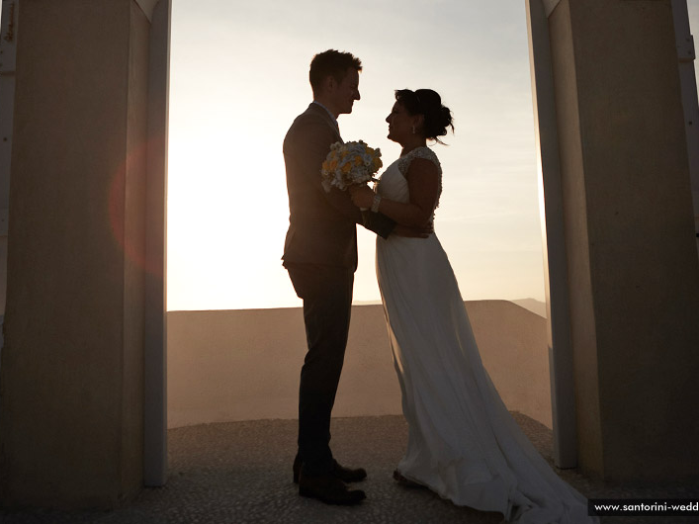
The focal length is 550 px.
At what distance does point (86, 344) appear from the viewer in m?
2.70

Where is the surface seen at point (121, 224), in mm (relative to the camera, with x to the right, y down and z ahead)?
(-1139, -185, 2736)

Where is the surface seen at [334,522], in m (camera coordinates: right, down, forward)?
(-0.07, 1.15, 2.41)

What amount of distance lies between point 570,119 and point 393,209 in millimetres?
1221

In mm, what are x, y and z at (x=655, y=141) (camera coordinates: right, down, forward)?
(1685, -662, 3017)

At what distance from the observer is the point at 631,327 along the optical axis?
291 centimetres

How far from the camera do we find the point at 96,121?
279cm

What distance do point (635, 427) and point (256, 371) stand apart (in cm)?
293

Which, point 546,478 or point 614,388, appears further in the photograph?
point 614,388

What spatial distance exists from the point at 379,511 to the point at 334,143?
5.74 feet

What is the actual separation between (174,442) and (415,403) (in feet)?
7.23

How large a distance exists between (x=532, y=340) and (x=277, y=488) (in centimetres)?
278

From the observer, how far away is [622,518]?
7.90ft

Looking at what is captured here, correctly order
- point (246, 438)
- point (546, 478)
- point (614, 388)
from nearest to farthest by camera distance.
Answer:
point (546, 478) < point (614, 388) < point (246, 438)

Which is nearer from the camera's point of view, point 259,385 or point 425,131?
point 425,131

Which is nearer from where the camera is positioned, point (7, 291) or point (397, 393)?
point (7, 291)

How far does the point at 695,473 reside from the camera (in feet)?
9.31

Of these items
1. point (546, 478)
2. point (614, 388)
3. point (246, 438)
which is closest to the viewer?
point (546, 478)

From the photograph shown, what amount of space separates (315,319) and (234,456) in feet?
4.81

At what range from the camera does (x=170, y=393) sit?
4.58 meters

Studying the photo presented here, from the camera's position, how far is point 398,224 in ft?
9.43

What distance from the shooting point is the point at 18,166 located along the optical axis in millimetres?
2784

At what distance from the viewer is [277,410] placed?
467 cm
